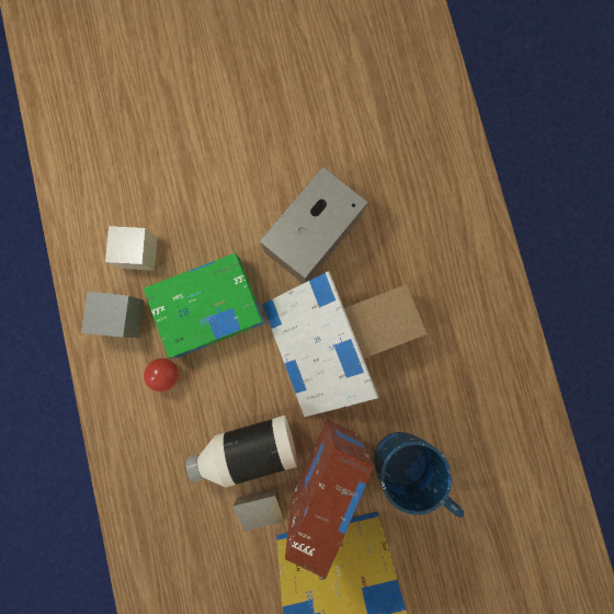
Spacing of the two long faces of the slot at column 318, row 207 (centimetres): 1.3
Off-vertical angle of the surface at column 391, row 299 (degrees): 90
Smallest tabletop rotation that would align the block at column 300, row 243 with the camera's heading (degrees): 40
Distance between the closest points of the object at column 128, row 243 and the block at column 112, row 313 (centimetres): 3.9
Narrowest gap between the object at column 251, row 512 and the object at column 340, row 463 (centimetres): 1.5
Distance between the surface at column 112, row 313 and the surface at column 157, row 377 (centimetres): 9.6
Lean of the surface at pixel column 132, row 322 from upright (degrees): 0
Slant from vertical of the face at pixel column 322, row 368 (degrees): 52
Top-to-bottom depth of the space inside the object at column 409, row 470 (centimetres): 7.7
